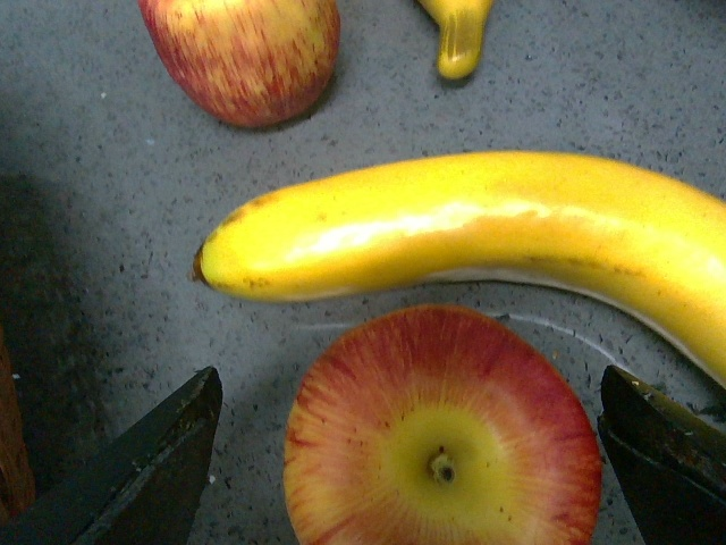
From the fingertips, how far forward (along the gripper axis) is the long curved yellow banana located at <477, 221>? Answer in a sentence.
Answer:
The forward distance from the fingertips along the tool axis to the long curved yellow banana located at <477, 221> is 1.6 in.
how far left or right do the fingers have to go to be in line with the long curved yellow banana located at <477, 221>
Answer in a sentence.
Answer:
The left-right offset of the long curved yellow banana located at <477, 221> with respect to the end effector is 0.9 in to the right.
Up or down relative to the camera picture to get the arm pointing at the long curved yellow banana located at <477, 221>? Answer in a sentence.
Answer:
To point straight at the long curved yellow banana located at <477, 221>, the robot's hand shifts in its camera picture up.
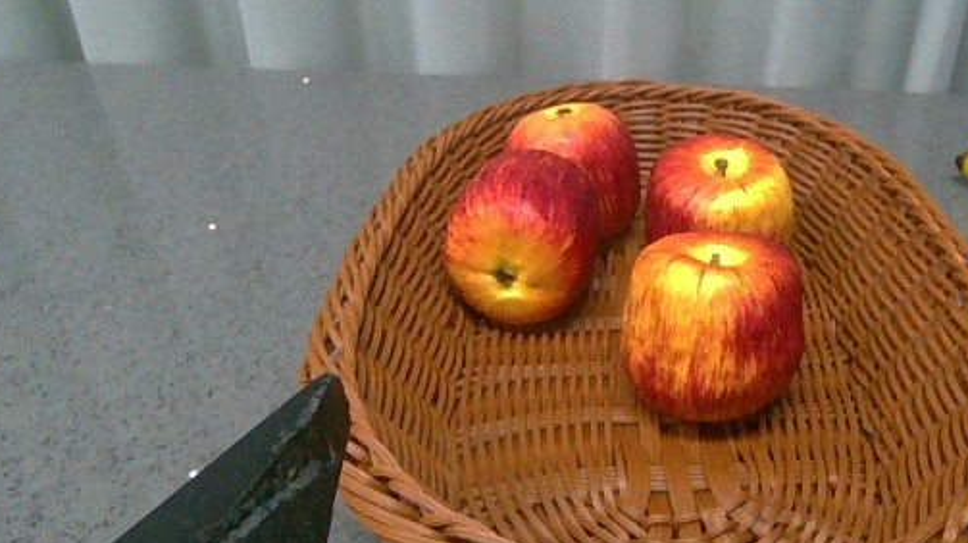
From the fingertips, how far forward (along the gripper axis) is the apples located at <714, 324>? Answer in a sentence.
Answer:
The forward distance from the fingertips along the tool axis to the apples located at <714, 324> is 5.0 in.
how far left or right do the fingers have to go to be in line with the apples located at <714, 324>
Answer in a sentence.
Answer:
The left-right offset of the apples located at <714, 324> with respect to the end effector is 1.3 in to the right.
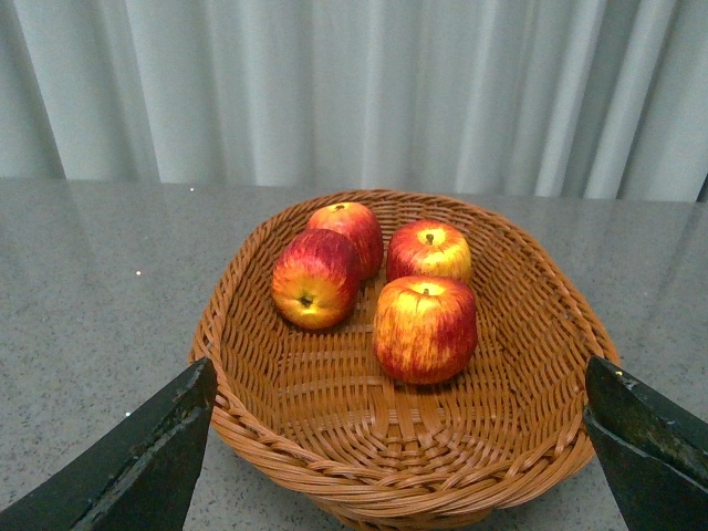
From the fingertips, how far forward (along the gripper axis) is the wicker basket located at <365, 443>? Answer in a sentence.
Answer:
The forward distance from the fingertips along the tool axis to the wicker basket located at <365, 443> is 3.6 in.
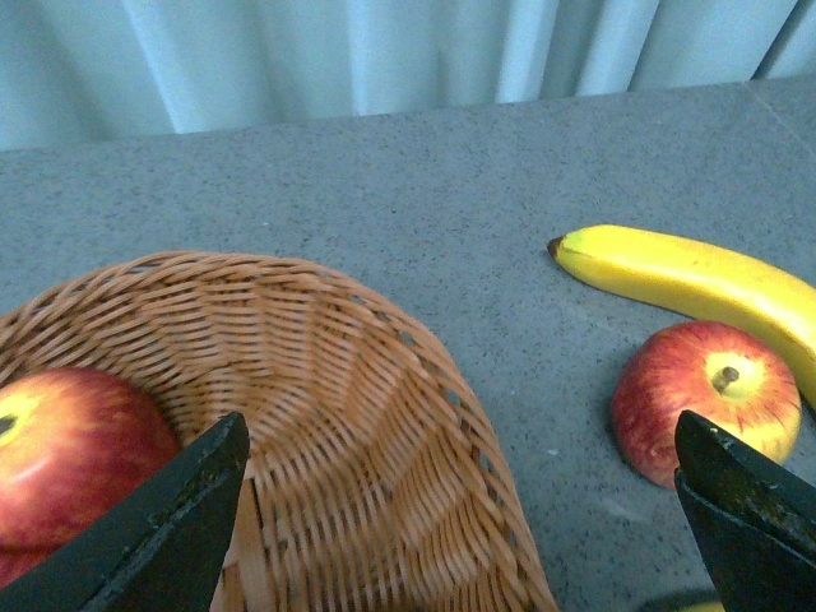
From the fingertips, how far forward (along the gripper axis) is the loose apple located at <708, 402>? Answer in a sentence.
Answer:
The forward distance from the fingertips along the tool axis to the loose apple located at <708, 402> is 3.0 in.
